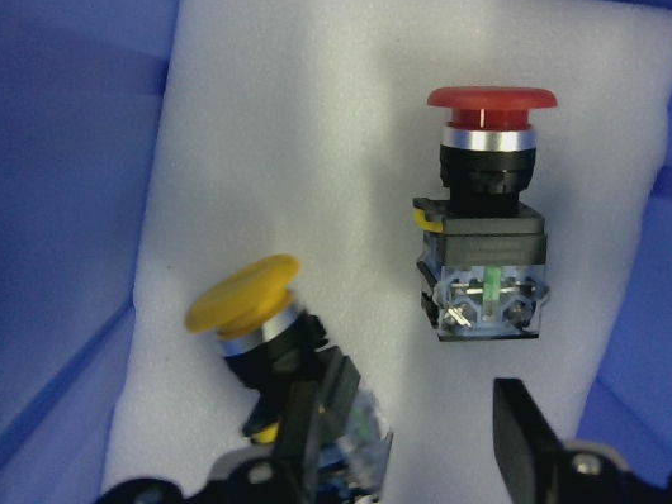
Q: how far are the fingertips from the yellow button at pixel (258, 313)? 6.0 cm in a straight line.
How far in the gripper's pointing direction does the red button at pixel (486, 213) lie beyond the fingertips? 3.8 cm.
On the wrist camera, does the arm need to shift up or down to be pointed dead at the red button at pixel (486, 213)? Head up to aim at the red button at pixel (486, 213).
